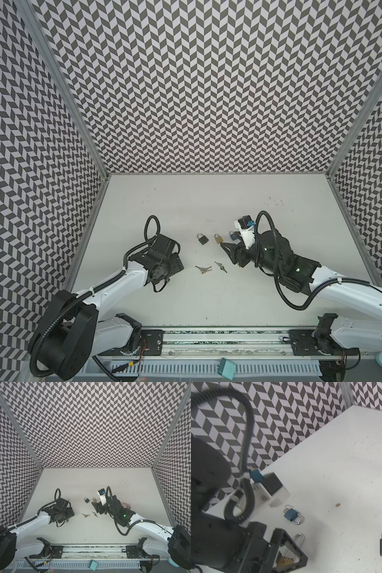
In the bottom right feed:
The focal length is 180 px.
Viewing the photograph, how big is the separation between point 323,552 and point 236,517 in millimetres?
157

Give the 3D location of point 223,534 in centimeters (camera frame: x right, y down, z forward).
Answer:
(-7.2, 6.8, 25.7)

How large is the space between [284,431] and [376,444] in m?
0.347

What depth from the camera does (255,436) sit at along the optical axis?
68.0 centimetres

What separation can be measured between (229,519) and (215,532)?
2.2cm

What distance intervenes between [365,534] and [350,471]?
0.191 metres

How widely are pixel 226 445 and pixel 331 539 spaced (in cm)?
44.1

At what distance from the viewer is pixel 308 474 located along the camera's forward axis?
52.6cm

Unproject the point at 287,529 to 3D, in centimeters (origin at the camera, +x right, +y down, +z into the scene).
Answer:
(0.1, 11.0, 41.9)

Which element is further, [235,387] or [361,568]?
[235,387]

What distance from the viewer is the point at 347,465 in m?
0.469

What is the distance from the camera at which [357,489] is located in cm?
38.9

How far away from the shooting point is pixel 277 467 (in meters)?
0.634

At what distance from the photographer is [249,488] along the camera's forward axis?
28.4 centimetres

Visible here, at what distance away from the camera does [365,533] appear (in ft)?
0.979

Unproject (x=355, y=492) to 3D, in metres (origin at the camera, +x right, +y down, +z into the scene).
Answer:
(0.151, 0.029, 0.387)

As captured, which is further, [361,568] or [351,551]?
[351,551]

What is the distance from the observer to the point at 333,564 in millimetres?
295

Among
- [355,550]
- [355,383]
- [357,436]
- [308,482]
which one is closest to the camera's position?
[355,550]

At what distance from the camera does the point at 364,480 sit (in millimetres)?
400

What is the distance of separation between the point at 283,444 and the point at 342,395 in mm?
318

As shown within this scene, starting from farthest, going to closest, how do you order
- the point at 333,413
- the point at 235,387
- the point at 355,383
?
the point at 333,413
the point at 355,383
the point at 235,387

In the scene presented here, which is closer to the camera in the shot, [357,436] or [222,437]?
[357,436]
